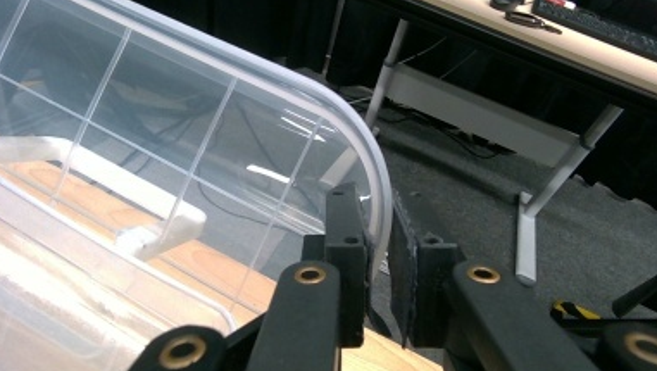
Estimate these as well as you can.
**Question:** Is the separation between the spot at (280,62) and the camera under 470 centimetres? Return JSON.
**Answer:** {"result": true}

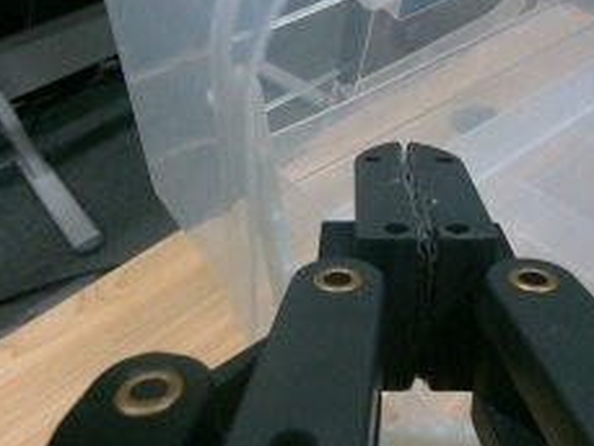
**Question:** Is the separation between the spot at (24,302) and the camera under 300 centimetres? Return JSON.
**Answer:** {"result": true}

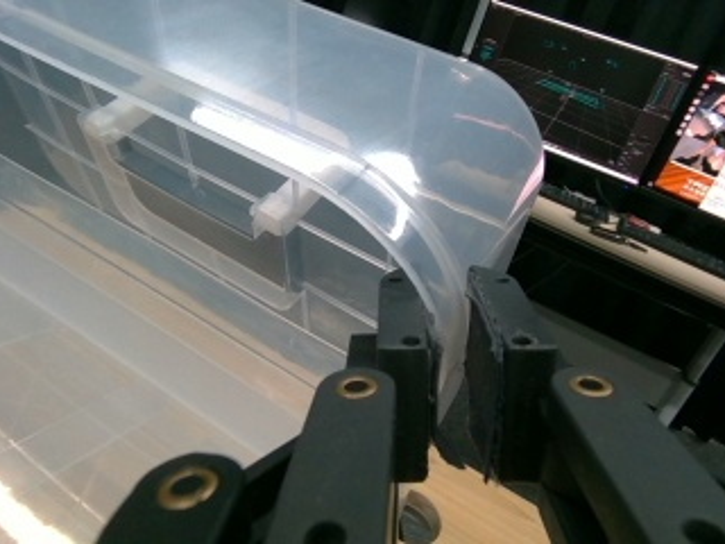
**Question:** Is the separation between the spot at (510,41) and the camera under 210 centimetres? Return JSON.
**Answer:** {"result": true}

